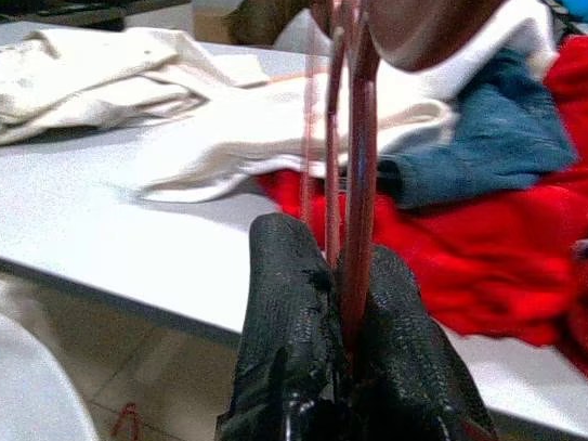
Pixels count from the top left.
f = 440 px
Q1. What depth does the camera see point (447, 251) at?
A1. Approx. 27.0cm

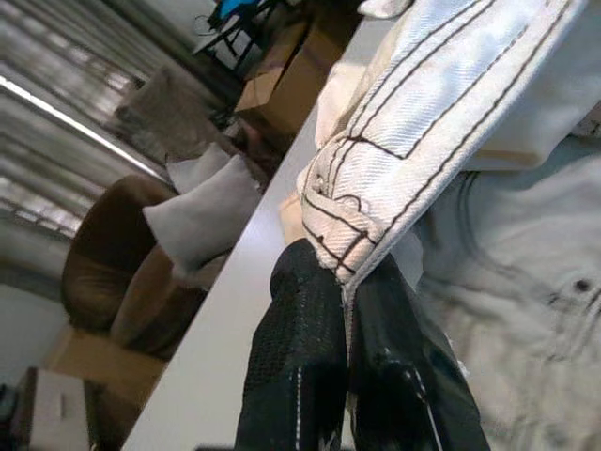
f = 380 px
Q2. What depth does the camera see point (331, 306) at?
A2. Approx. 6.5cm

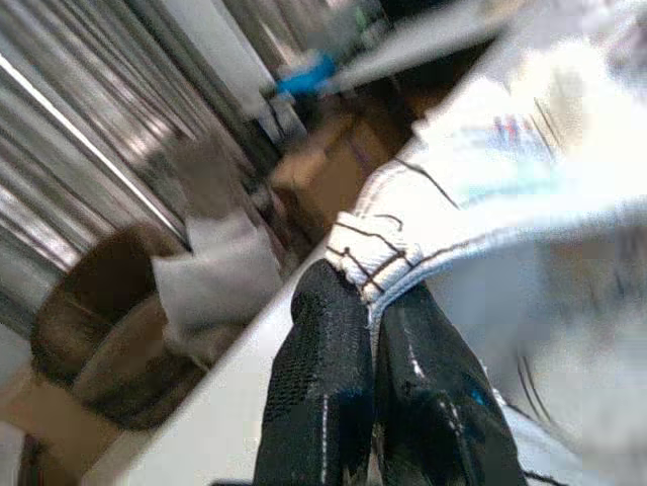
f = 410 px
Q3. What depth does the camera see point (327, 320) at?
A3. Approx. 6.7cm

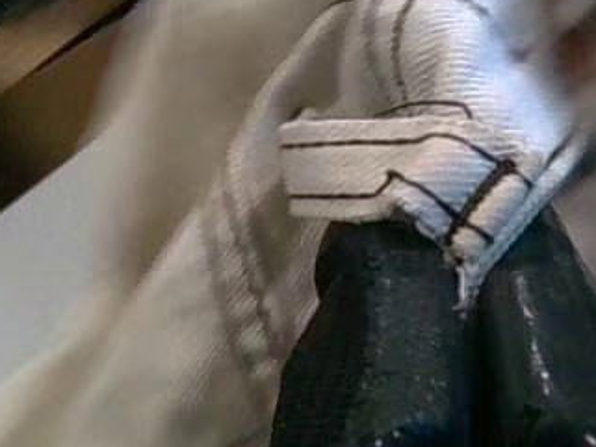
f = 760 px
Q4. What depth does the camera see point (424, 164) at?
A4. Approx. 7.2cm

